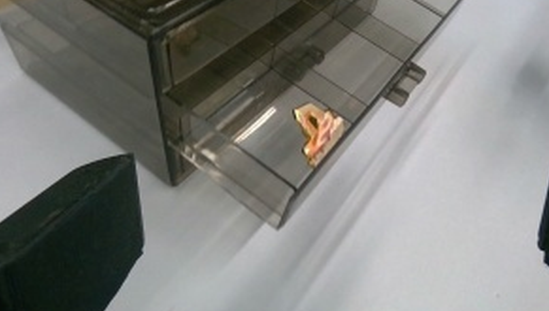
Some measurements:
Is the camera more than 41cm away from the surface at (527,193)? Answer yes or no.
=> No
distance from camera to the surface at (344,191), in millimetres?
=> Somewhere near 244mm.
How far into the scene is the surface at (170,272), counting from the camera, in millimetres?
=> I'd say 206mm.
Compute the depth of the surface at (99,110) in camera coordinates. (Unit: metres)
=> Approximately 0.225m.
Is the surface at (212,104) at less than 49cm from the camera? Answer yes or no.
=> Yes
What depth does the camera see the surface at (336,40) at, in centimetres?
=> Maybe 30.9cm.
